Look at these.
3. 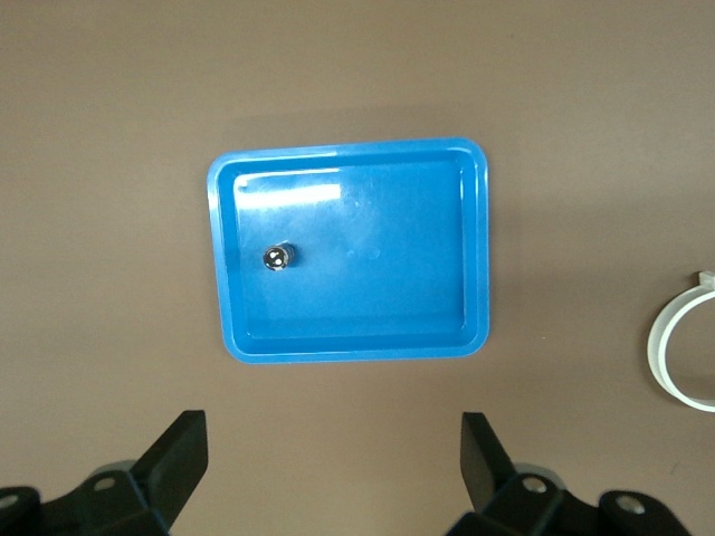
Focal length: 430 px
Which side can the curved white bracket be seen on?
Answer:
right
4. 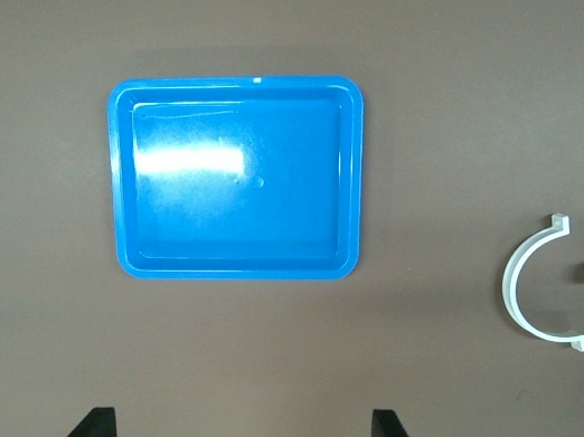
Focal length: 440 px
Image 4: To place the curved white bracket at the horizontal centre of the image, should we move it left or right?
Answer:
left
